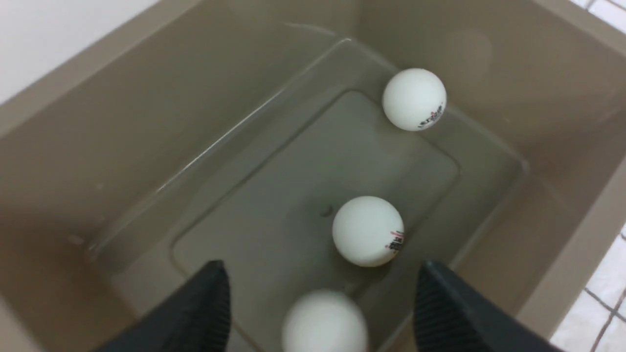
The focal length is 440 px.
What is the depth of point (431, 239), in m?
0.28
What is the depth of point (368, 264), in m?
0.25
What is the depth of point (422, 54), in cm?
31.0
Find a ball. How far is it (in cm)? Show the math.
Location: (413, 96)
Edge pixels: (382, 99), (446, 99)
Apparent size = 446 − 382 = 64 px
Physical size ≈ 4.2 cm
Depth = focal length × physical size / apparent size = 440 × 4.2 / 64 = 28.9 cm
